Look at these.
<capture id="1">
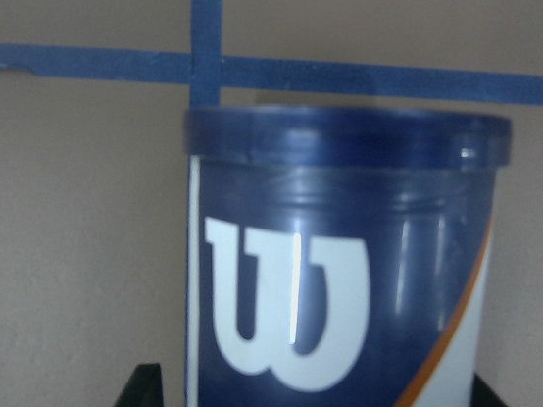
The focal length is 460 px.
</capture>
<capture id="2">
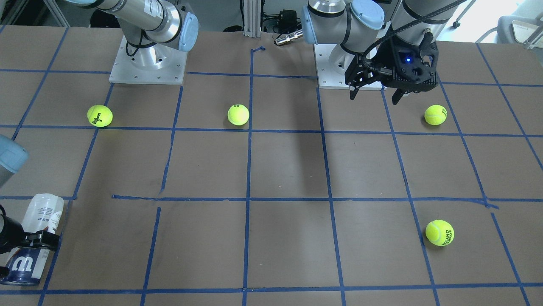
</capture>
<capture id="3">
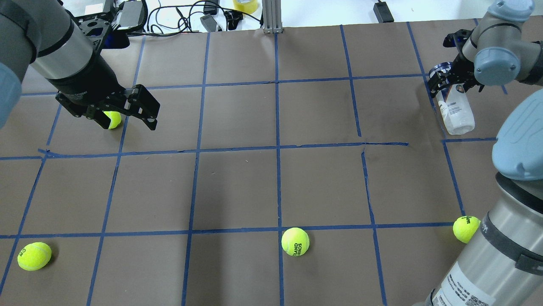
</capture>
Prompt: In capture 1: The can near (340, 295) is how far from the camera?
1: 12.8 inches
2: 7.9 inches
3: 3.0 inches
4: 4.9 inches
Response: 4

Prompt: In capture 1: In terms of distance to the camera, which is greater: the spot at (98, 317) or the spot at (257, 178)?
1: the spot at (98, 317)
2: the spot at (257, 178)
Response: 1

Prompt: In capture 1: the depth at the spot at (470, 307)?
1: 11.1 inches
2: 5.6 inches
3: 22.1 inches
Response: 2

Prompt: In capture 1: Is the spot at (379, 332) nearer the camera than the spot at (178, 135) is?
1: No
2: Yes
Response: 2

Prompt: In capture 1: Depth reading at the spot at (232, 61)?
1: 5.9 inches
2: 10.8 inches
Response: 1

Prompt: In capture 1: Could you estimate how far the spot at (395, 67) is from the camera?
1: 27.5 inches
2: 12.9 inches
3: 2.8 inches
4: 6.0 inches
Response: 4

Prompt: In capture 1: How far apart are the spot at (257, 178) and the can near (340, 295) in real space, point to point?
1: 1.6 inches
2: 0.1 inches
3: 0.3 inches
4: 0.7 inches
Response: 1

